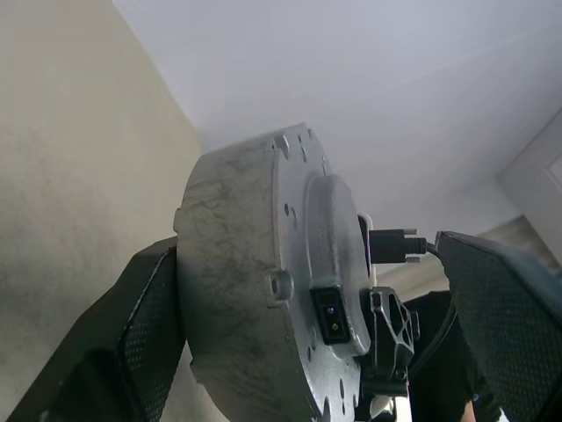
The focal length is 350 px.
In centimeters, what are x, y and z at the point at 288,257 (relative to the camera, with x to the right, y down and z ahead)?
(0.2, 1.0, 7.5)

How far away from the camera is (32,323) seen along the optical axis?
0.591ft

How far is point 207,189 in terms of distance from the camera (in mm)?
82

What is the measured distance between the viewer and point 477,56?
33.83 inches

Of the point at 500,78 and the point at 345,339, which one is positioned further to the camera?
the point at 500,78

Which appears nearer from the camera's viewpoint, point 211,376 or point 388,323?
point 211,376

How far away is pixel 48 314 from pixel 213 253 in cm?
17.1

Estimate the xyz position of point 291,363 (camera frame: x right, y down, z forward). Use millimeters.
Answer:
(2, 32, 73)

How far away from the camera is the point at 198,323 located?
7.6 cm

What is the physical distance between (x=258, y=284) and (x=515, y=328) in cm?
5.1

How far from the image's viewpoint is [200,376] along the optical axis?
0.263 ft

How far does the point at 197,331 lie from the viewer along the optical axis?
77mm

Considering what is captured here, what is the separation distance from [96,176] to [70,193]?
48 mm

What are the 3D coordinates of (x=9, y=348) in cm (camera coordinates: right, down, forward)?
(-13.0, 6.5, 16.4)

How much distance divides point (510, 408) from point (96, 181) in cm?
31.7

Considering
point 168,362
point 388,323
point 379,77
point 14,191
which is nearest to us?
point 168,362

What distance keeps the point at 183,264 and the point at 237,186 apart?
0.070 ft

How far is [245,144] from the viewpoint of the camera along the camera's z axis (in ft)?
0.301

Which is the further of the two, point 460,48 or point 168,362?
point 460,48

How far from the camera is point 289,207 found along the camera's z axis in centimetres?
8.0

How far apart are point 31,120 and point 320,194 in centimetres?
25.2

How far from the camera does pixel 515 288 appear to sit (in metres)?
0.066

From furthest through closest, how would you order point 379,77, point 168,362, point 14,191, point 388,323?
point 379,77, point 14,191, point 388,323, point 168,362
